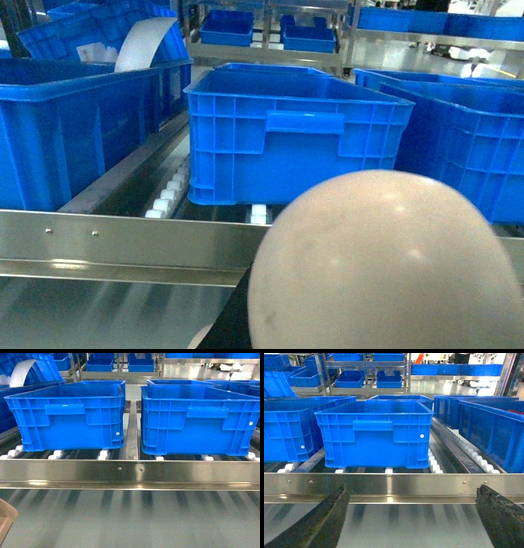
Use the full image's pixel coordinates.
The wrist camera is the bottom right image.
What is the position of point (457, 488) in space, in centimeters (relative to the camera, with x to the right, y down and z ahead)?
(15.8, 9.2, 42.8)

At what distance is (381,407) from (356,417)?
430 mm

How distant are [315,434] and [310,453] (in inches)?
2.83

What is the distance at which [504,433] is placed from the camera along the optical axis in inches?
19.35

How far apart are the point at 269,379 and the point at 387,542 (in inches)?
47.20

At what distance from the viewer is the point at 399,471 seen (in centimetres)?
50.6

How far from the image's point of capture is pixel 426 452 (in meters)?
0.477

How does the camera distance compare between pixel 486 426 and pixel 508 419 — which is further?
pixel 486 426

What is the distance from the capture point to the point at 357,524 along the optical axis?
723mm

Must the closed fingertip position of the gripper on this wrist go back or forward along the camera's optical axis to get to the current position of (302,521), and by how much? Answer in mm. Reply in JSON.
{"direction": "back", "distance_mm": 33}

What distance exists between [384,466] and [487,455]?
379 millimetres

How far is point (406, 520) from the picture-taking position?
74.7cm

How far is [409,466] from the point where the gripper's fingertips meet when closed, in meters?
0.385

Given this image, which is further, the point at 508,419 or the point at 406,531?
the point at 406,531

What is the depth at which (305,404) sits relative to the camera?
2.864 ft

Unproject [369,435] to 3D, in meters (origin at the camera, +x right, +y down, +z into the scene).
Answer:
(-0.077, -0.050, 0.446)

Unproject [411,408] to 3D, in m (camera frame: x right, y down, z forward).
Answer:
(0.071, -0.234, 0.836)

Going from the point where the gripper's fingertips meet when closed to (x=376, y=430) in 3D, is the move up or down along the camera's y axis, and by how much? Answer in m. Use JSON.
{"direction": "up", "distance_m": 0.082}

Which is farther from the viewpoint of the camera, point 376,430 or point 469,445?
point 469,445

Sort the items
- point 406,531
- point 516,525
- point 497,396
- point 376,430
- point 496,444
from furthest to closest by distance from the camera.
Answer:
1. point 497,396
2. point 406,531
3. point 496,444
4. point 376,430
5. point 516,525

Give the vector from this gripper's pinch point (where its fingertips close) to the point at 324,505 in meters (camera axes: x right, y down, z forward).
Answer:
(-0.044, 0.002, -0.024)

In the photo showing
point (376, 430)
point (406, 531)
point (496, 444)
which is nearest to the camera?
point (376, 430)

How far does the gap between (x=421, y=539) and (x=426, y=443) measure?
1.414 feet

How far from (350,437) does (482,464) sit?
413 mm

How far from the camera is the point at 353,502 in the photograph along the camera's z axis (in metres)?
0.424

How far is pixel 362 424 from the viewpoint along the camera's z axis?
0.420m

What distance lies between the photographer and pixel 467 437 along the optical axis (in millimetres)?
749
